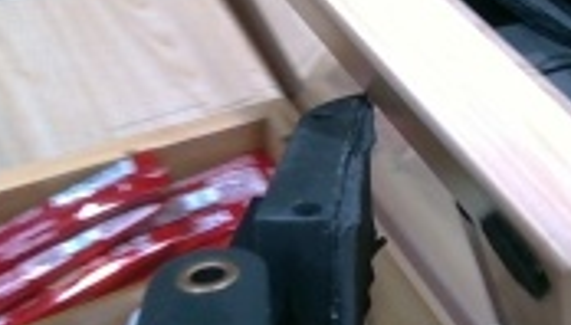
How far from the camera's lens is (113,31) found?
0.519 metres

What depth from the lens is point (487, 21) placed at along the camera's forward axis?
1.720 metres

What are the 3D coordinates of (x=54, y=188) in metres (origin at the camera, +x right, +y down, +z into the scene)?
(-0.096, 0.010, 0.335)

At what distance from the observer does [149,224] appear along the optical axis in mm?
326

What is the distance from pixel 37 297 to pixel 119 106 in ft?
0.607

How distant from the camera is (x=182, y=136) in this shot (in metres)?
0.354

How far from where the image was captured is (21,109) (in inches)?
18.14

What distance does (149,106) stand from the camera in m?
0.471

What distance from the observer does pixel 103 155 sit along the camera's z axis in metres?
0.341

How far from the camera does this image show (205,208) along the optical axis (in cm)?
34.8

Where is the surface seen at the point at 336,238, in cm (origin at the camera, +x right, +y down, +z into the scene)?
(0.5, 0.8, 7.3)

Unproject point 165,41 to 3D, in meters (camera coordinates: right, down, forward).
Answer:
(-0.080, -0.085, 0.516)

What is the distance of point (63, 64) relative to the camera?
491mm

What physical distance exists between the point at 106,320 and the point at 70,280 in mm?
23
